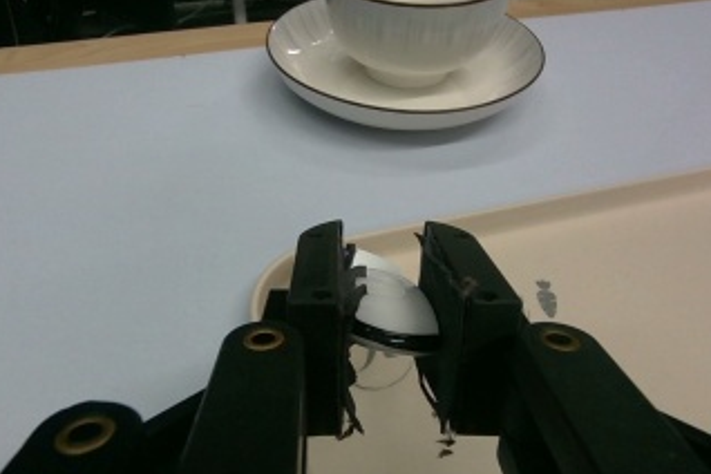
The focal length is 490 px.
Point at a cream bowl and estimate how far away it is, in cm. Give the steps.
Pixel: (414, 25)
Endpoints: (336, 33), (493, 33)
Size in pixels = 493 - 336 = 157 px
Physical size ≈ 9.2 cm
Distance from the camera = focal length × physical size / size in pixels = 490 × 9.2 / 157 = 28.7 cm
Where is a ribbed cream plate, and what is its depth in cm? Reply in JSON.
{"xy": [325, 77], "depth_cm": 33.2}
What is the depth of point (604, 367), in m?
0.066
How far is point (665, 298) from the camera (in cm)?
21.3
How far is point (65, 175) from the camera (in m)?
0.270
